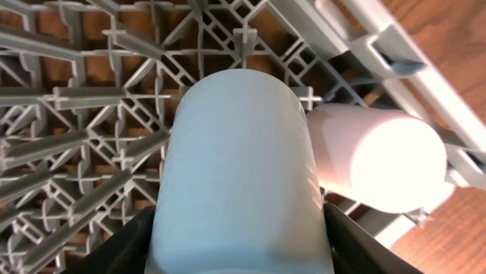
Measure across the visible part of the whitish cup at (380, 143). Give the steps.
Actual size ≈ 5.8 cm
Endpoints: (374, 208), (384, 109)
Size in pixels = sqrt((384 - 374)^2 + (208 - 109)^2) = 100 px
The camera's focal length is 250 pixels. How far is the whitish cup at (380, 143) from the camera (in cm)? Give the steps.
Depth = focal length * actual size / size in pixels = 250 * 5.8 / 100 = 14.5 cm
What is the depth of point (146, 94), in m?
0.213
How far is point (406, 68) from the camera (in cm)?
14.2
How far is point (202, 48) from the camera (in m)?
0.209
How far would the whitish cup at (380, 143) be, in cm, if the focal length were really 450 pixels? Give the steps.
Depth = focal length * actual size / size in pixels = 450 * 5.8 / 100 = 26.1 cm
